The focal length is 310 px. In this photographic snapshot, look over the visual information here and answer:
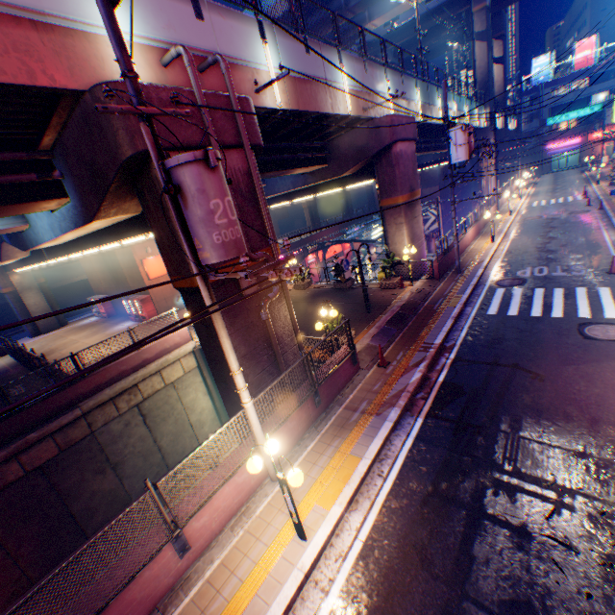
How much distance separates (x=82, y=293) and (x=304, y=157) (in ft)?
138

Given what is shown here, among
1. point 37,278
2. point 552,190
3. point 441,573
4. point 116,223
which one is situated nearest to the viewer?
point 441,573

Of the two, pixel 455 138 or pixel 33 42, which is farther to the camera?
pixel 455 138

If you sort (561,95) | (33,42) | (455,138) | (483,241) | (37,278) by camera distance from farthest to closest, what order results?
(561,95)
(37,278)
(483,241)
(455,138)
(33,42)

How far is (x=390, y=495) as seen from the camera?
266 inches

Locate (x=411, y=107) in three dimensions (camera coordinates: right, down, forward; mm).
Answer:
(6871, -13204, 20266)

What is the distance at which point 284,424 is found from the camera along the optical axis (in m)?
8.16

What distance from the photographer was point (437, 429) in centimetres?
816

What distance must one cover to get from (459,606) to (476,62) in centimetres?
5068

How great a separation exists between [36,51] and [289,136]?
445 inches

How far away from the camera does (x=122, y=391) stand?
14.8 metres

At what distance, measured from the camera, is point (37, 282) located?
2866 cm

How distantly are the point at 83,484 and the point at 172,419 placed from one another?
14.5 feet

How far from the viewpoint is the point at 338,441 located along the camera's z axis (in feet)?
27.2

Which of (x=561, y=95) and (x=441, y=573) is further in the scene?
(x=561, y=95)

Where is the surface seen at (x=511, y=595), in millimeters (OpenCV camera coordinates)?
(3183, 4486, 4793)

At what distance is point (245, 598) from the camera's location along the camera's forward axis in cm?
541

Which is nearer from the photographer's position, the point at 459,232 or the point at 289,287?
the point at 289,287

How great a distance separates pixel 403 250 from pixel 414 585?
1654 centimetres

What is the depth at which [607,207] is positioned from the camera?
24.8 m

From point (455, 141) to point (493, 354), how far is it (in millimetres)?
10766

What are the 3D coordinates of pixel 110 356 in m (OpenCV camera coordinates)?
(-1.96, 0.49, 3.06)

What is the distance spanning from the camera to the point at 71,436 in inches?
521
